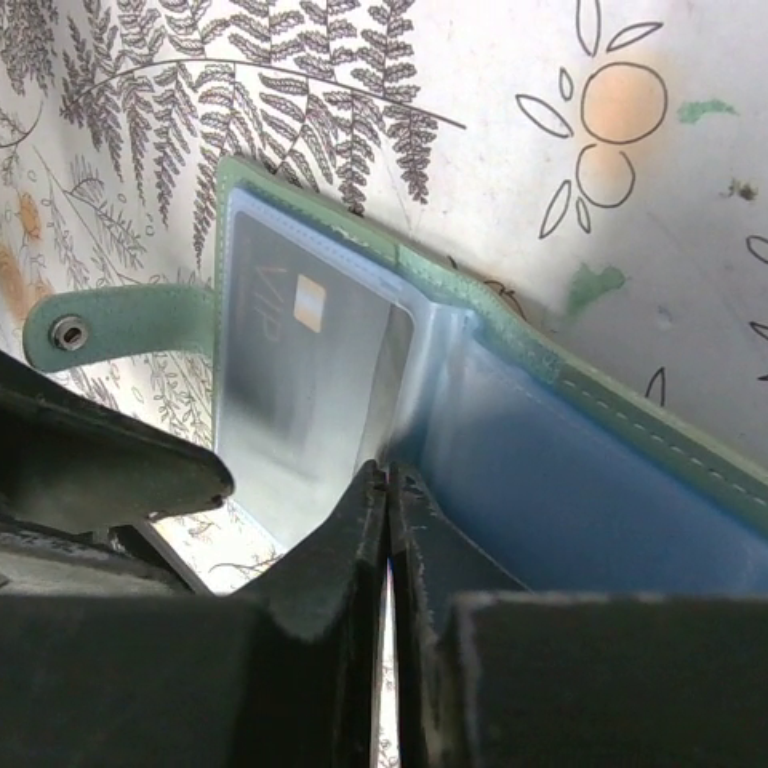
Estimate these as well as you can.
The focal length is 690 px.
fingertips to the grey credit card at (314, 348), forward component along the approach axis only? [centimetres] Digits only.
2.5
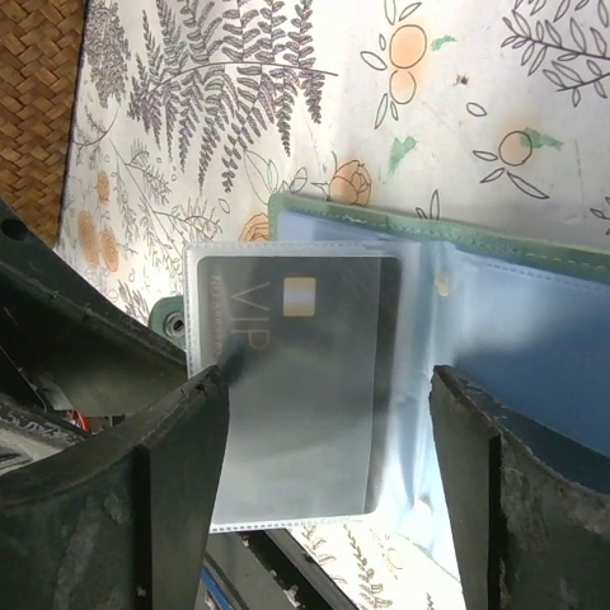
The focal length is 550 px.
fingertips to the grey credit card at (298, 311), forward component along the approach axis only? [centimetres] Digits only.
0.9
